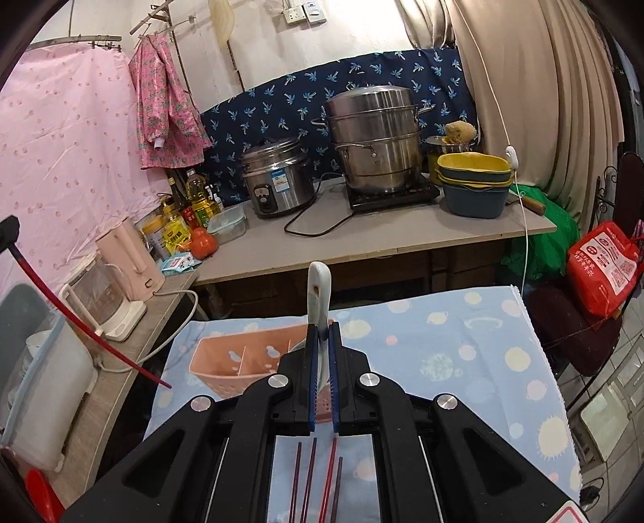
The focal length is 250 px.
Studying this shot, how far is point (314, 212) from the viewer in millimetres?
848

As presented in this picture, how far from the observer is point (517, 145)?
2.211ft

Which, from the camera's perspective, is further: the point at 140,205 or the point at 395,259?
the point at 140,205

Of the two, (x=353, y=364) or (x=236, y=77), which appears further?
(x=236, y=77)

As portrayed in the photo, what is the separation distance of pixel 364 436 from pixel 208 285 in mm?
730

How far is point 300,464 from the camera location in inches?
10.22

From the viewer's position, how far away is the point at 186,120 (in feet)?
2.651

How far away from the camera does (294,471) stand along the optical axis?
25.2cm

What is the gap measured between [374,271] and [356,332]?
338 millimetres

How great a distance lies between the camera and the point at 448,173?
550 mm

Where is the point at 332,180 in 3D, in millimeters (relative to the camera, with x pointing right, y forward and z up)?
(40, 1103, 414)

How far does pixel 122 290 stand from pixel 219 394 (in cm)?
53.2

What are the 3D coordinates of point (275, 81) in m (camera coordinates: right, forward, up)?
(-0.200, 0.800, 0.779)

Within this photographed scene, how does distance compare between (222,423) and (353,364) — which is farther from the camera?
(353,364)

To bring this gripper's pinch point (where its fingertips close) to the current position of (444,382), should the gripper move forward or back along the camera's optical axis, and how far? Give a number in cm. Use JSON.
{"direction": "forward", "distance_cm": 17.4}

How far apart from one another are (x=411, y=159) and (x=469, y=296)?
448 millimetres

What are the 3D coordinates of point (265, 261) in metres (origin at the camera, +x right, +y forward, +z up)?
(-0.155, 0.658, 0.024)

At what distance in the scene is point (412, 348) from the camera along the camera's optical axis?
0.370m

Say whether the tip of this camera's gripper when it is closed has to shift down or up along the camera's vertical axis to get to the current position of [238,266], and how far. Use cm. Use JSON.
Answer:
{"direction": "up", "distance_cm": 4.7}

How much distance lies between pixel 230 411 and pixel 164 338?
63.6 centimetres

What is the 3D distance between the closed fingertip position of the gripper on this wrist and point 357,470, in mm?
245

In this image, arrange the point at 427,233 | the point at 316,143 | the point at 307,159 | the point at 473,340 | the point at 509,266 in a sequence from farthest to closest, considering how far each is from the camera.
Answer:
the point at 316,143 → the point at 307,159 → the point at 509,266 → the point at 427,233 → the point at 473,340

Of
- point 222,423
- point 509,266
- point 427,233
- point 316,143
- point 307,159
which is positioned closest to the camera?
point 222,423

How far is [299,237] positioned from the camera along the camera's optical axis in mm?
721

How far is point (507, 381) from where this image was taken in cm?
26.3

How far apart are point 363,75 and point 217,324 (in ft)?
3.340

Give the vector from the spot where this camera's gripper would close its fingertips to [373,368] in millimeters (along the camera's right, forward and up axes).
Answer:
(76, 232, -115)
